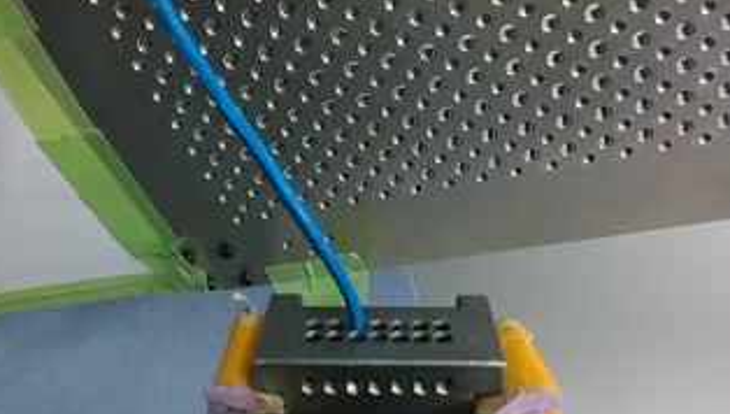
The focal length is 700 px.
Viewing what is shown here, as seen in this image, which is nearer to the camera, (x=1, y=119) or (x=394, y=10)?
(x=394, y=10)

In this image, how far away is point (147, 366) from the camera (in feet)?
2.177

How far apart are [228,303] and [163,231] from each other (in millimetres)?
189

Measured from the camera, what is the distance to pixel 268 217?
45.3cm

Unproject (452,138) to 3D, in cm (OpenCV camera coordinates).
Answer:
(5.0, -3.9, 40.1)

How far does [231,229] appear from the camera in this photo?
0.464 m

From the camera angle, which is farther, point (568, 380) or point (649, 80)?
point (568, 380)

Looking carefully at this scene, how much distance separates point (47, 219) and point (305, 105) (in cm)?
21.3

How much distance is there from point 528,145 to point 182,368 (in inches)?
16.70

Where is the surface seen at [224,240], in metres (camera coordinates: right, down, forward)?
(-0.095, 0.023, 0.473)

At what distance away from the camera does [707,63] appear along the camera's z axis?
0.348 metres

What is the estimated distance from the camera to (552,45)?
347 millimetres

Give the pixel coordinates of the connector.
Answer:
(382, 380)

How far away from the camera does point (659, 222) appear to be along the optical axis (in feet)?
1.399

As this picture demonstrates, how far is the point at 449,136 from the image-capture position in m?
0.394

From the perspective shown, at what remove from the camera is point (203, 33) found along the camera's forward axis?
0.360 meters

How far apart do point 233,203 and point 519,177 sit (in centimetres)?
17.9

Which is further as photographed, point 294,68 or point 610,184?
point 610,184
